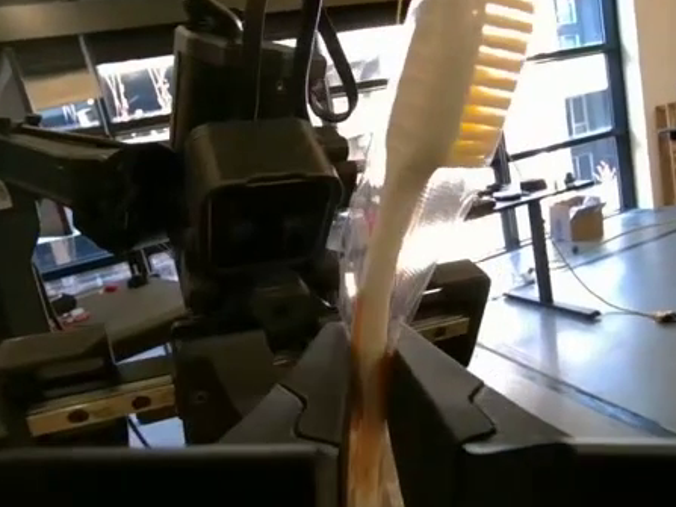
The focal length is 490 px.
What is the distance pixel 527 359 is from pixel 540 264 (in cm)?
82.9

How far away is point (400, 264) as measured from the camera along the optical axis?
8.5 cm

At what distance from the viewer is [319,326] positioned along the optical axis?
18.4cm

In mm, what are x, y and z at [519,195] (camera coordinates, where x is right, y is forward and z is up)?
(963, 2634, 306)

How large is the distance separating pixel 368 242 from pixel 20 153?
0.34 metres

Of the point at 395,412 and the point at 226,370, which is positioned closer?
the point at 395,412

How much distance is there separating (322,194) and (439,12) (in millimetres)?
104

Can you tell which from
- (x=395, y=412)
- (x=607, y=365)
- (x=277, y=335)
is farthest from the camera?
(x=607, y=365)

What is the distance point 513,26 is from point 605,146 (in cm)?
534.8

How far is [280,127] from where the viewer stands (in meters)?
0.18

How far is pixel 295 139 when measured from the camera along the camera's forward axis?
0.17 meters

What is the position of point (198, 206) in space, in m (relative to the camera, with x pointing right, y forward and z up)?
(-0.045, 0.158, 0.015)

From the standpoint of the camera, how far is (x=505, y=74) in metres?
0.07

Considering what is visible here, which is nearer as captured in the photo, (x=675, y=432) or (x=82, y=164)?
(x=82, y=164)

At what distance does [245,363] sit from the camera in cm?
15.7

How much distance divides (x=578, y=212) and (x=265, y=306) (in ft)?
14.67

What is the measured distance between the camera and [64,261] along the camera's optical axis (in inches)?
117.10

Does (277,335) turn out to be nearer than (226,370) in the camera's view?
No

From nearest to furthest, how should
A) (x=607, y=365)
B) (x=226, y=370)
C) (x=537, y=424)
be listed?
(x=537, y=424) < (x=226, y=370) < (x=607, y=365)

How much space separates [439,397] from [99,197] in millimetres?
248

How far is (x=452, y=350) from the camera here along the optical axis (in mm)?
213

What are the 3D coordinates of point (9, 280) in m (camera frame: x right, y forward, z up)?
(-0.306, 0.444, -0.025)

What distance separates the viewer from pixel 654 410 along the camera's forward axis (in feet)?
6.28
